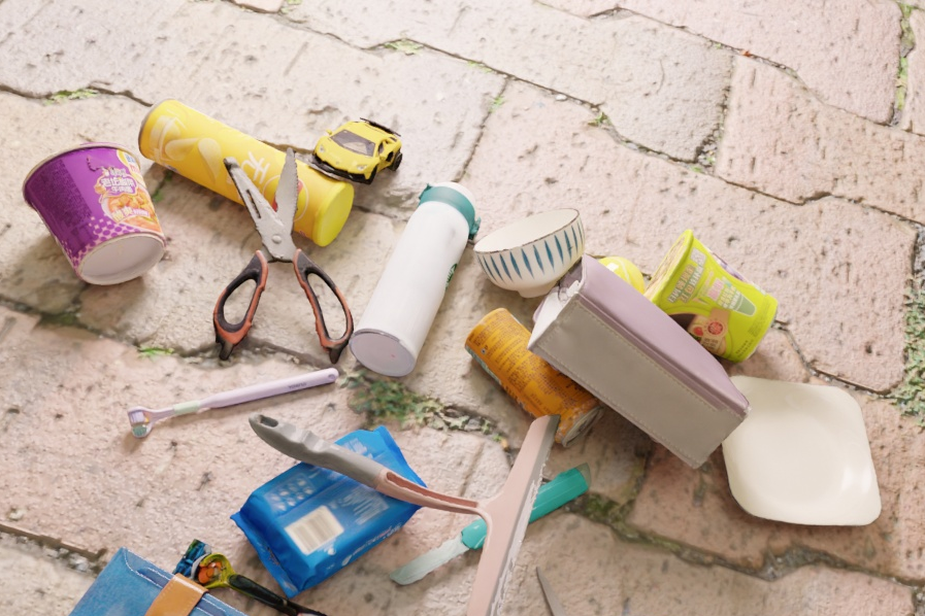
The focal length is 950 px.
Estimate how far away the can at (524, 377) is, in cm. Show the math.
Edge pixels: (478, 322), (586, 430)
Real size parallel to the image plane ≈ 15.0 cm
Size in pixels = √((586 - 478)² + (430 - 322)²) = 153 px
Depth = focal length · real size / size in pixels = 950 · 15.0 / 153 = 93.1 cm
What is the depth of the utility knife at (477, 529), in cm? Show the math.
Edge pixels: (393, 582), (590, 474)
Real size parallel to the image plane ≈ 20.4 cm
Size in pixels = √((590 - 393)² + (582 - 474)²) = 225 px
Depth = focal length · real size / size in pixels = 950 · 20.4 / 225 = 86.1 cm
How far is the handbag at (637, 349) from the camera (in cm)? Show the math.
Edge pixels: (547, 294), (734, 429)
Real size parallel to the image plane ≈ 22.0 cm
Size in pixels = √((734 - 547)² + (429 - 294)²) = 231 px
Depth = focal length · real size / size in pixels = 950 · 22.0 / 231 = 90.5 cm
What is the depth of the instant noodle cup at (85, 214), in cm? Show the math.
Edge pixels: (70, 149), (120, 283)
Real size parallel to the image plane ≈ 13.5 cm
Size in pixels = √((120 - 70)² + (283 - 149)²) = 143 px
Depth = focal length · real size / size in pixels = 950 · 13.5 / 143 = 89.7 cm
